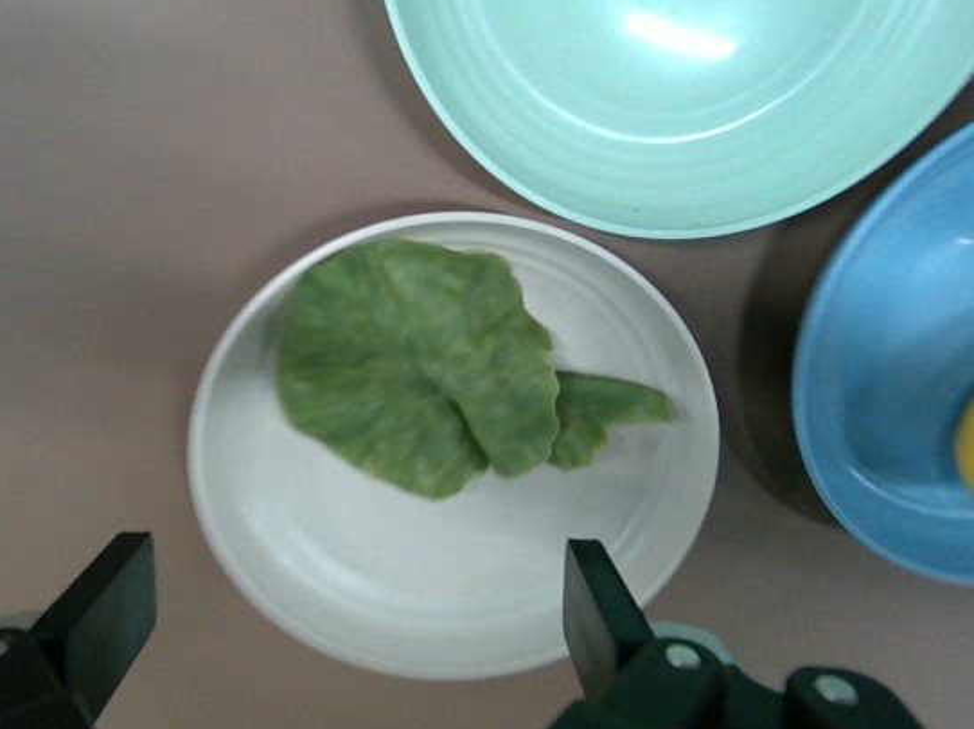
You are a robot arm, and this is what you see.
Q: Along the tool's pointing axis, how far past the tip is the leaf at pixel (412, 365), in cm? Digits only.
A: 9.7
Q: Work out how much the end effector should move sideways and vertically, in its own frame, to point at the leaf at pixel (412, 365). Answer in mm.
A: right: 13, then up: 33
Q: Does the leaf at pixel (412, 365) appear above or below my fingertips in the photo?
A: above
